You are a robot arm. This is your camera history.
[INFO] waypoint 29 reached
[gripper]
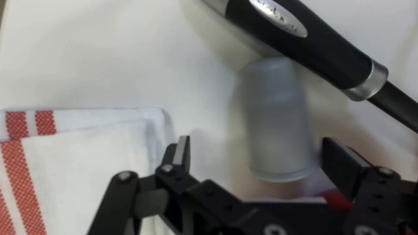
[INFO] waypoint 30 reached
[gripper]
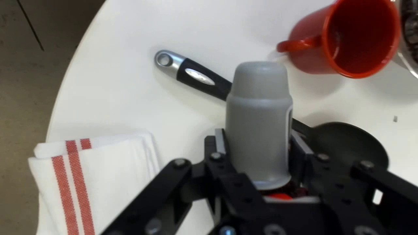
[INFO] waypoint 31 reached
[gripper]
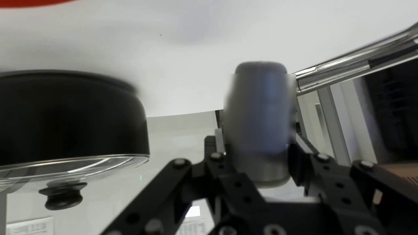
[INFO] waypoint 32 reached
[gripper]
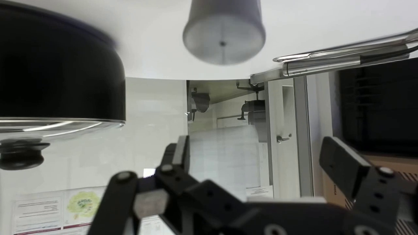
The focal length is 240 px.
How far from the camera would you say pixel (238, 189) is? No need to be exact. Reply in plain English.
Estimated at 3.37 m.
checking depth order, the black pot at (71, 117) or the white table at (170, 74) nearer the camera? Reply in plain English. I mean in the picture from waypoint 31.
The closer one is the black pot.
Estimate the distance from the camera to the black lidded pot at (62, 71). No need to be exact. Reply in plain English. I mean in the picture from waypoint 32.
0.24 m, roughly.
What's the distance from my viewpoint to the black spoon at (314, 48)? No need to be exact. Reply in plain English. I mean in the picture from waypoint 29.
Maybe 0.13 m.
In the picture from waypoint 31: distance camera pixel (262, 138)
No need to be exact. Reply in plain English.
Around 0.14 m.
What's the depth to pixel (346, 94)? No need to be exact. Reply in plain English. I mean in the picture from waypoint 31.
About 0.77 m.
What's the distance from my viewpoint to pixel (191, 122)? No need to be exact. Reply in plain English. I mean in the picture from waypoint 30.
Approximately 0.31 m.
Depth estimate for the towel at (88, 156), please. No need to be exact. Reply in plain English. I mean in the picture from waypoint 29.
It's 0.15 m away.
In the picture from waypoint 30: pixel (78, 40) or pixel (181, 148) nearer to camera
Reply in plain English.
That's pixel (181, 148).
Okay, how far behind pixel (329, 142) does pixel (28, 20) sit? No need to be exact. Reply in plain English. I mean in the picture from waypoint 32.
Approximately 0.07 m.
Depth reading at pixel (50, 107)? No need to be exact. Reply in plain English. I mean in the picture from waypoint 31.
About 0.26 m from the camera.
